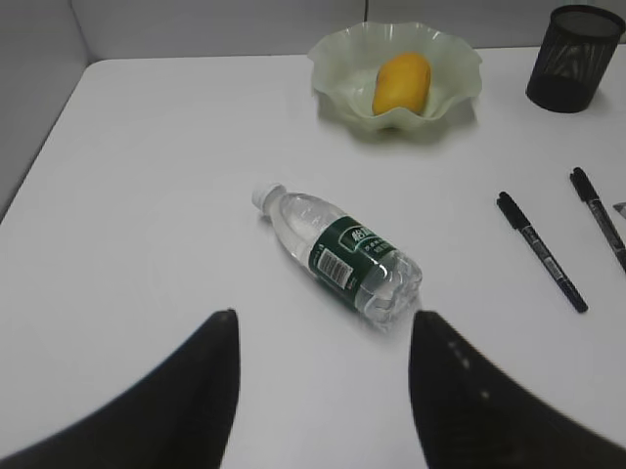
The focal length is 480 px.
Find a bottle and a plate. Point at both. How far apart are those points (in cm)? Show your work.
Bottle: pixel (337, 249), depth ≈ 38.6 cm
Plate: pixel (334, 59), depth ≈ 62.0 cm
Difference in the image plane ≈ 23.0 cm
Depth difference = 62.0 − 38.6 = 23.4 cm
Distance = √(difference in the image plane² + depth difference²) = √(23.0² + 23.4²) = 32.8 cm
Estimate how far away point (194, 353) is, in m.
0.09
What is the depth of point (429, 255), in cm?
44.5
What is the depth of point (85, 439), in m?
0.07
